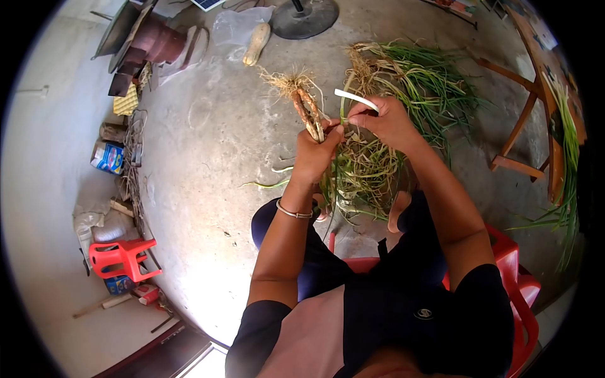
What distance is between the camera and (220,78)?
95.5 cm

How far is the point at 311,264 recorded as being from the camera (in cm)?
41.2

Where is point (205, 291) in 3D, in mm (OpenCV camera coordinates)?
(-692, 783, 1198)

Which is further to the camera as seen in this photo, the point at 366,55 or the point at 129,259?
the point at 129,259

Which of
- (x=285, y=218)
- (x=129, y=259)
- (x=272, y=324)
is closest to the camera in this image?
(x=272, y=324)

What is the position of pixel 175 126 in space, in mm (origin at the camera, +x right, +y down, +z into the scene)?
(-870, -441, 1135)

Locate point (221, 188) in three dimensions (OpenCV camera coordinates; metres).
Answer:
(-0.417, 0.002, 1.018)

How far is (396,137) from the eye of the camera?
25.1 centimetres

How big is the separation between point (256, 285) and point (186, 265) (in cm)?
123.0

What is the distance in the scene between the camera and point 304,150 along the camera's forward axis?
0.960 ft

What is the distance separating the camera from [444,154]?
0.643 m

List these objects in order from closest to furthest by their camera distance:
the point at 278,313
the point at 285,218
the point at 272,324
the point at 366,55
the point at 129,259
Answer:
the point at 272,324 < the point at 278,313 < the point at 285,218 < the point at 366,55 < the point at 129,259

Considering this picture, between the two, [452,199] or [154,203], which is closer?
[452,199]

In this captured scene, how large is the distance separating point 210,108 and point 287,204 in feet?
3.212

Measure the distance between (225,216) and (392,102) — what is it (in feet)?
3.246

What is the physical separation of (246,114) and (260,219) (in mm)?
705

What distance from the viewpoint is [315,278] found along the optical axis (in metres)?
0.417

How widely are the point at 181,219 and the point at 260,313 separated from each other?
1.190m

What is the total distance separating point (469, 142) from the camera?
1.940 ft

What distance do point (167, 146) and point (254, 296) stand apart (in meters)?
1.339

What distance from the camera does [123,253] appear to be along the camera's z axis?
1.130 metres

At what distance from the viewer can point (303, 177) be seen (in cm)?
29.7

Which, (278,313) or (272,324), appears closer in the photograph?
(272,324)
